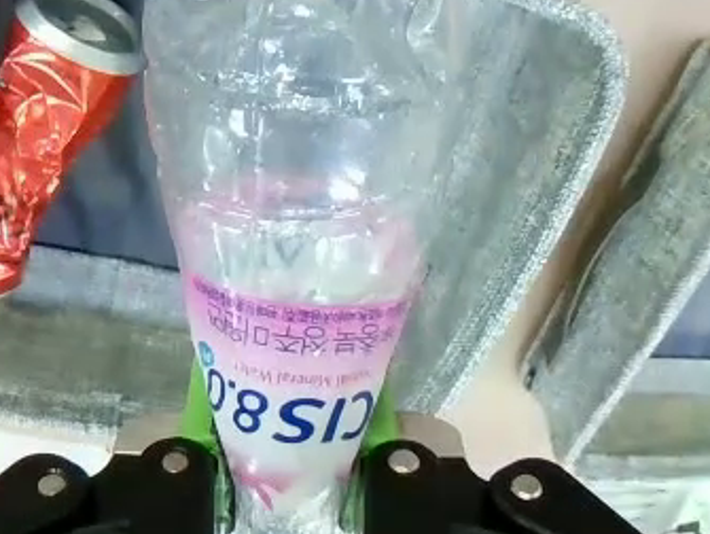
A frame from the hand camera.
How long would a straight line from the surface at (x=221, y=460) to the bottle at (x=295, y=278) be?
1) 4 cm
2) 5 cm
1)
How far off is the bottle at (x=295, y=278) from whoever took this picture?
1) 11 cm
2) 21 cm
3) 5 cm
1)
Estimate the camera's range to the surface at (x=562, y=429).
1) 8 cm
2) 4 cm
3) 18 cm
4) 39 cm
4)
